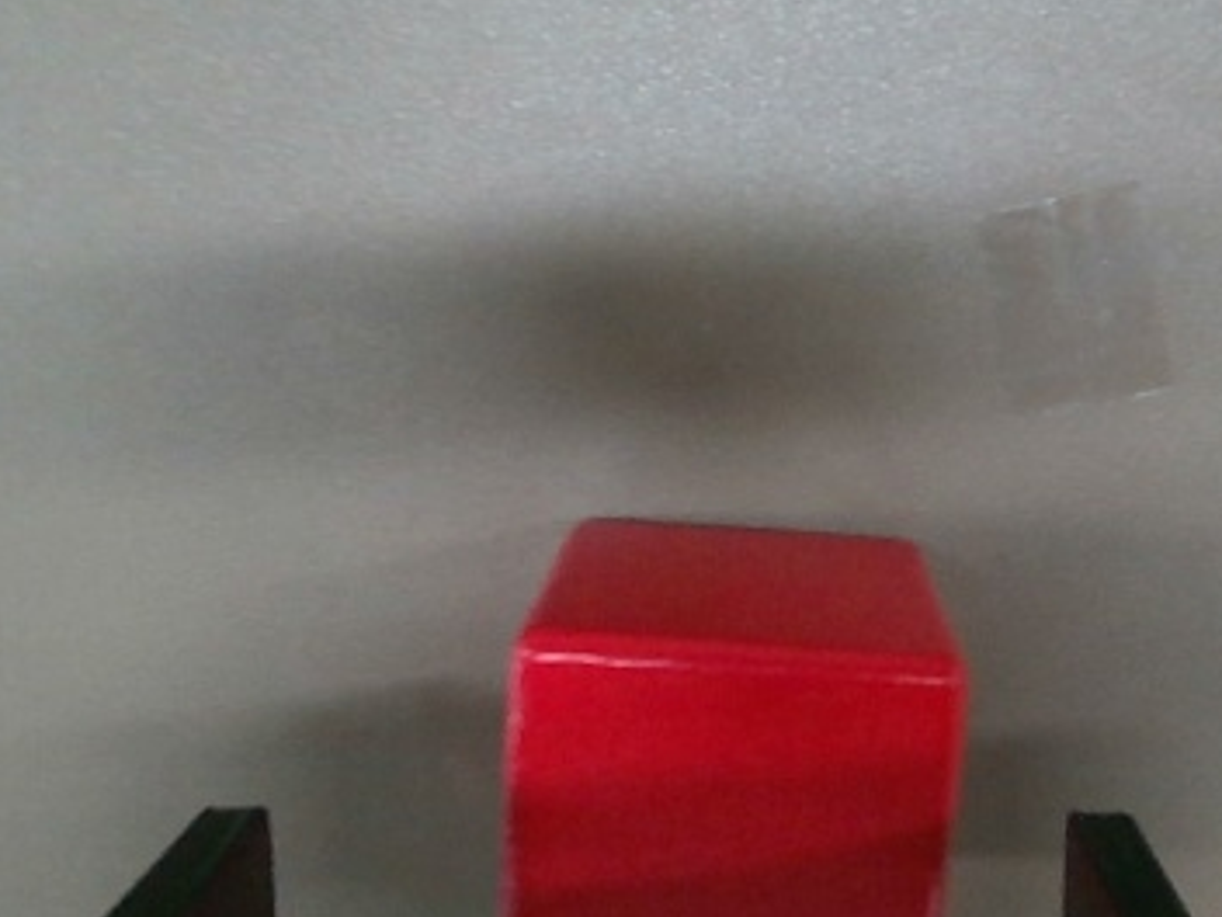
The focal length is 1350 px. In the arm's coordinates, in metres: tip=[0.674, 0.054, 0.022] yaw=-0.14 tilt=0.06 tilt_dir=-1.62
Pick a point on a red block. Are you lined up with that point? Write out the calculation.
Red block: pixel (737, 793)
Where the gripper would land: (672, 843)
Offset right in the image: about 0.008 m
Offset up in the image: about 0.014 m
Image right, in the arm's axes = (cos(yaw), sin(yaw)) = (cos(-0.14), sin(-0.14)) = (0.990, -0.140)
Image up, in the arm's axes = (-sin(yaw), cos(yaw)) = (0.140, 0.990)
Move = offset right * image right + offset up * image up = 0.008 * (0.990, -0.140) + 0.014 * (0.140, 0.990) = (0.010, 0.013) m
Goal = tip + move = (0.674, 0.054) + (0.010, 0.013) = (0.684, 0.067) m
Distance to move = sqrt(0.010^2 + 0.013^2) = 0.016 m
Lined up (within 0.02 m)? 0.016 < 0.02, so yes
